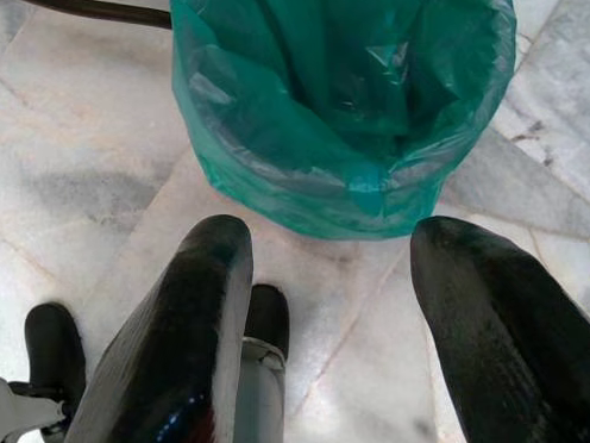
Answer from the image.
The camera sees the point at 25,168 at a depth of 26 in.
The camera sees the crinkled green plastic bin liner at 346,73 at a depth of 22 in.
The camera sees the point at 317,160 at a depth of 15 in.
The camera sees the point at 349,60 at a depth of 21 in.
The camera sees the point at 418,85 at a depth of 20 in.
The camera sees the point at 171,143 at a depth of 26 in.
